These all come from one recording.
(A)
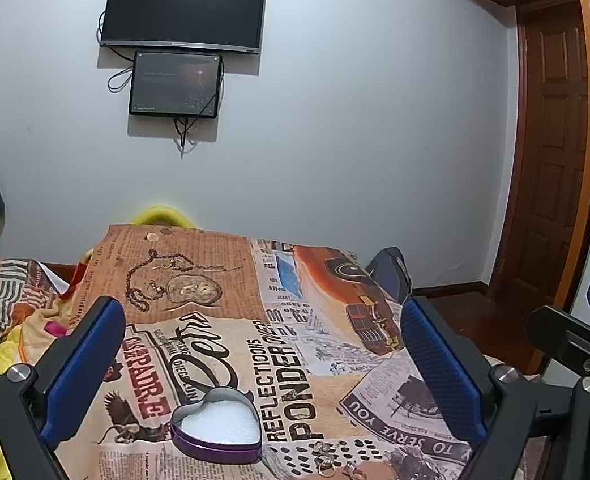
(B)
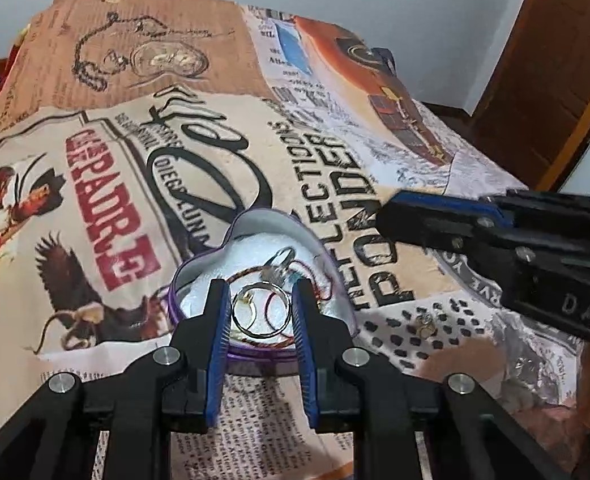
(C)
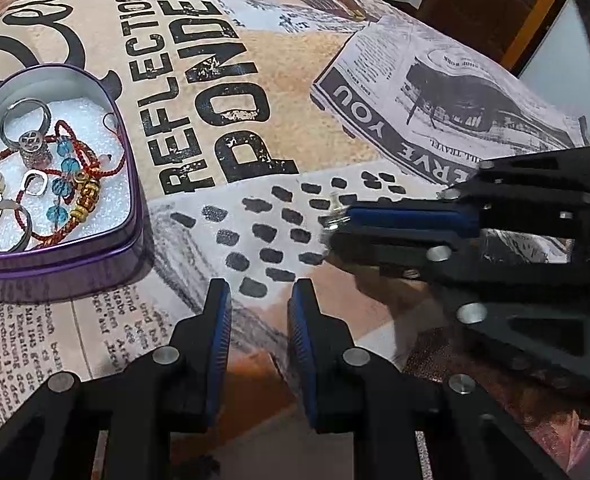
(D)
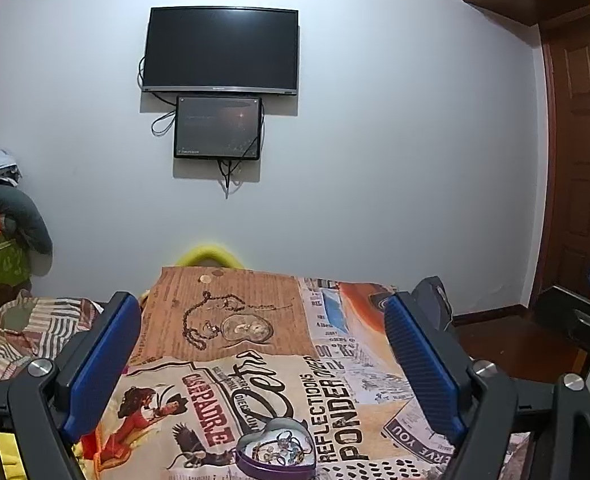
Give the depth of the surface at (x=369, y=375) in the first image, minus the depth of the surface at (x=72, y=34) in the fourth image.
-82 cm

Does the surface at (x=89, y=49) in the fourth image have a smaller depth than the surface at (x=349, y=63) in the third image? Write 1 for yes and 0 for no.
0

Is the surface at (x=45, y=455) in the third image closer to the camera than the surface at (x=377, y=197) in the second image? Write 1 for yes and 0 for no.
1

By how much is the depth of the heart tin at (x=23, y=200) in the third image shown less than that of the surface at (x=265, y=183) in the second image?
17 cm

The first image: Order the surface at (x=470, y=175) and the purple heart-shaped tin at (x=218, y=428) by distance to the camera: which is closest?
the purple heart-shaped tin at (x=218, y=428)

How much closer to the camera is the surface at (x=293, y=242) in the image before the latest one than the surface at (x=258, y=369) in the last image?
44 cm

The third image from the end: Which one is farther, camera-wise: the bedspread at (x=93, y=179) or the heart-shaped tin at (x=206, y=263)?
the bedspread

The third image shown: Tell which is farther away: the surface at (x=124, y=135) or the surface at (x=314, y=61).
the surface at (x=314, y=61)

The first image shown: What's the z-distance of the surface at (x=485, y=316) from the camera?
roughly 193 cm

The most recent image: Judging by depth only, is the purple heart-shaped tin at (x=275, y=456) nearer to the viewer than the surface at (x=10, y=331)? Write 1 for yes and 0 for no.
1

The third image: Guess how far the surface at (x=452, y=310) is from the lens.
roughly 10 cm

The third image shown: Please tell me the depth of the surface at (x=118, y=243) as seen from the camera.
roughly 10 cm

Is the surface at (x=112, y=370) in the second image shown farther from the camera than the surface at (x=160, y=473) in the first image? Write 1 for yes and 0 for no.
0

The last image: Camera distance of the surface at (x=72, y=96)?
roughly 139 cm

